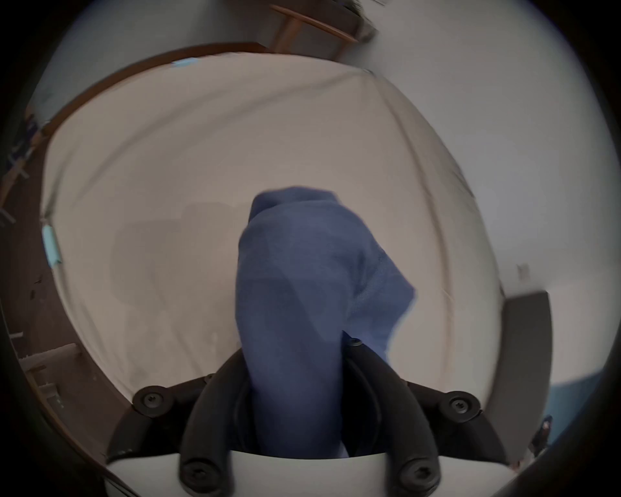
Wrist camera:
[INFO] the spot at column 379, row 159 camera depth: 0.314 m.
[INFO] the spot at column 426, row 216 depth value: 0.350 m.
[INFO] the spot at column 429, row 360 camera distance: 0.251 m.
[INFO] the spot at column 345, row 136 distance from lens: 0.285 m.
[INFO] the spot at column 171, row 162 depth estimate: 0.175 m.
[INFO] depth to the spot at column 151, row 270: 0.144 m.
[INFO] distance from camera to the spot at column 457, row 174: 0.755 m.
